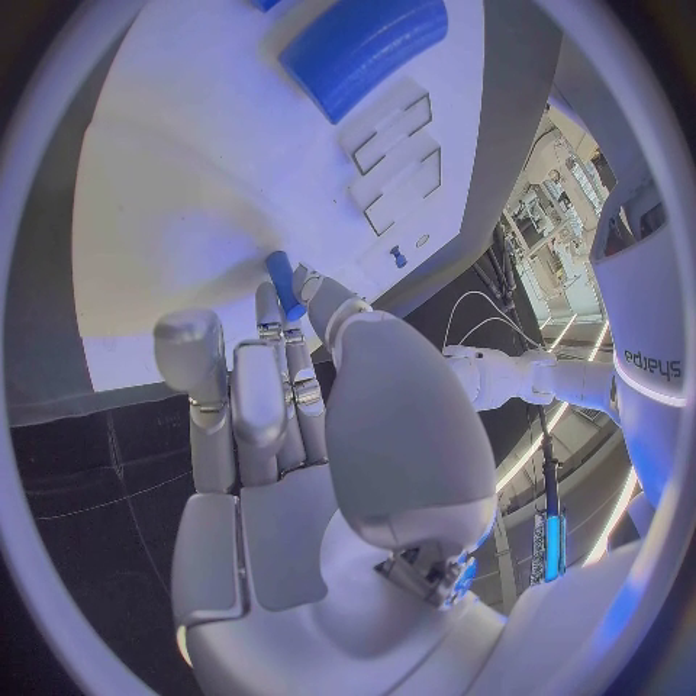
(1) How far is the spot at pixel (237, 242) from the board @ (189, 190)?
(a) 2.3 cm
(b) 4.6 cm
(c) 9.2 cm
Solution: b
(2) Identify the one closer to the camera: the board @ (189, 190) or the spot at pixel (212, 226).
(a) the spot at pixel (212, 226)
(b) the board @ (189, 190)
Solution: b
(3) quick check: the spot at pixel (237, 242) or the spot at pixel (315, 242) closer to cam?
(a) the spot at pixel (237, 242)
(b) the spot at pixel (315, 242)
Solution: a
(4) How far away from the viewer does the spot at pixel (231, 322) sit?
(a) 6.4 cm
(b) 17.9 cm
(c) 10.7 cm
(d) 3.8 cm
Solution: b
